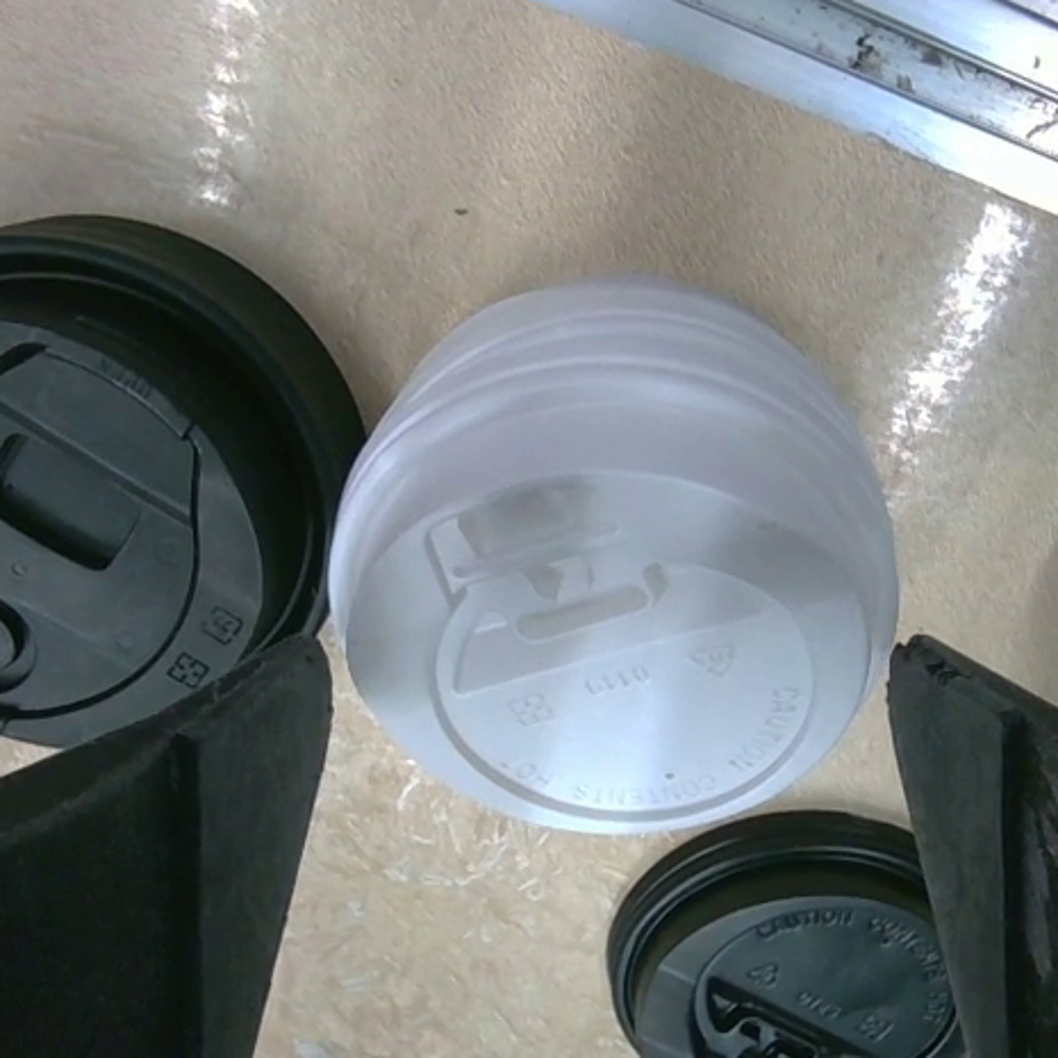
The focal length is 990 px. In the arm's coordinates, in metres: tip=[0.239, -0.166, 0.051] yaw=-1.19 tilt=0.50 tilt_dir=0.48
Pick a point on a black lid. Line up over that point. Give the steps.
Black lid: pixel (67, 435)
Where the gripper would land: (608, 656)
Offset right in the picture ≈ -0.080 m
Offset up in the picture ≈ 0.032 m
Picture right, in the arm's axes = (cos(yaw), sin(yaw)) = (cos(-1.19), sin(-1.19)) = (0.372, -0.928)
Picture up, in the arm's axes = (-sin(yaw), cos(yaw)) = (0.928, 0.372)
Move = offset right × picture right + offset up × picture up = -0.080 × (0.372, -0.928) + 0.032 × (0.928, 0.372) = (0.000, 0.086) m
Goal = tip + move = (0.239, -0.166) + (0.000, 0.086) = (0.239, -0.080) m
Distance to move = √(0.000² + 0.086²) = 0.086 m
Lined up before the move (within 0.02 m)? 0.086 ≥ 0.02, so no
